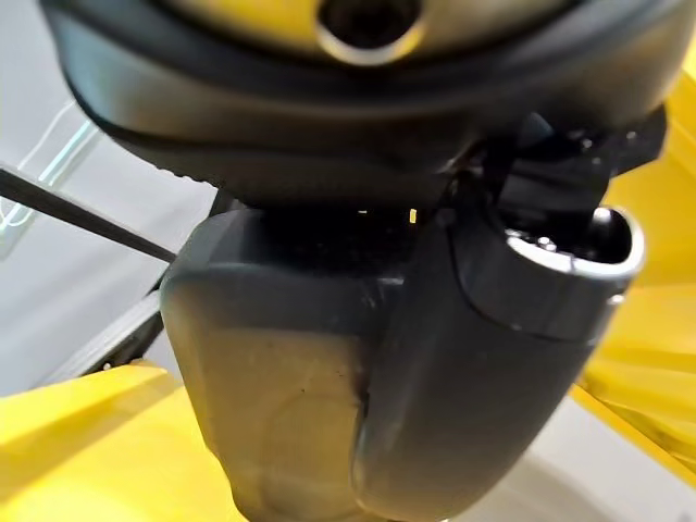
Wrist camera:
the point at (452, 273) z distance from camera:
5.5 centimeters.
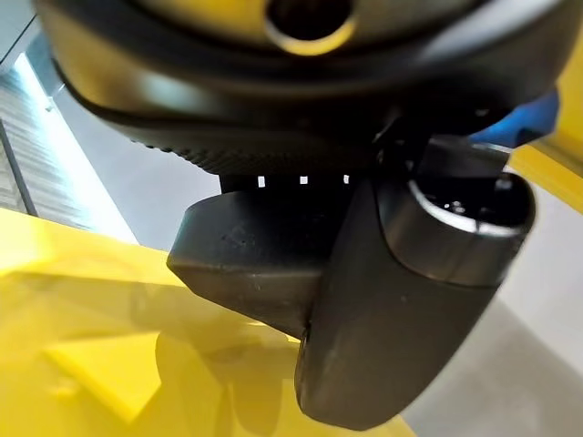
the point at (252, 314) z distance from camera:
9.3 centimeters.
